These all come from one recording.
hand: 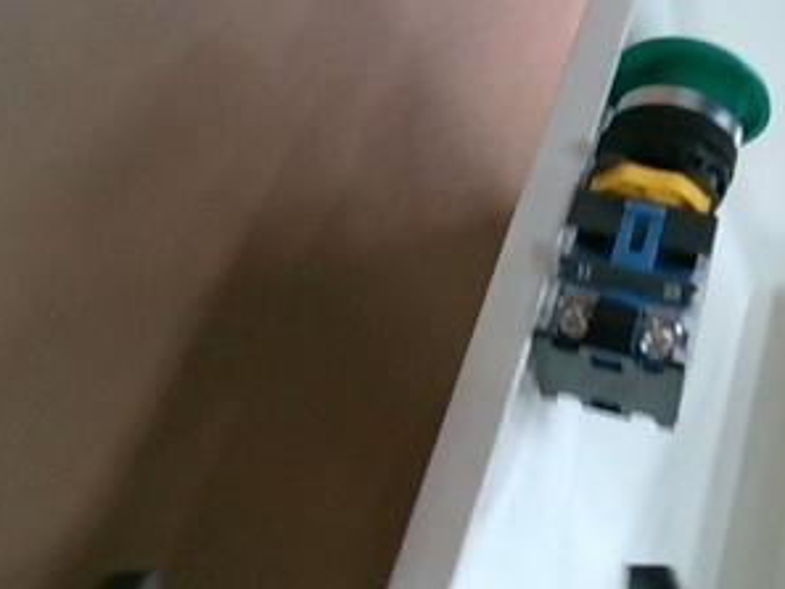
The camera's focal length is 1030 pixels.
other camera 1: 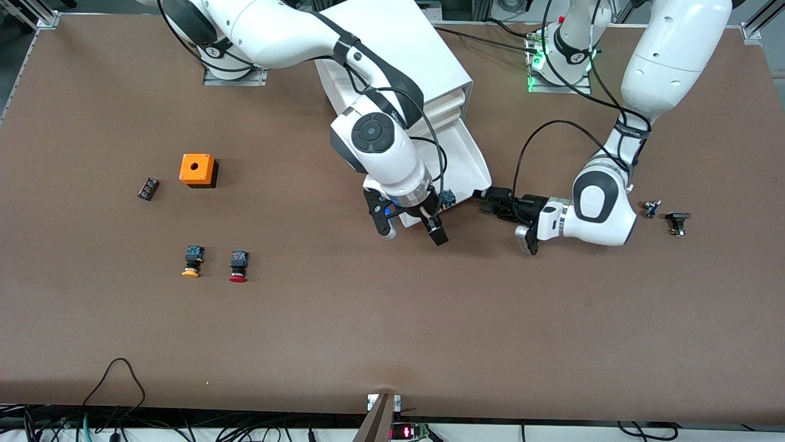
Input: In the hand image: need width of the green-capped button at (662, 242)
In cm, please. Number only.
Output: 2.7
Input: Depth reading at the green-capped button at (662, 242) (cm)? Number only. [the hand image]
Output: 19.2
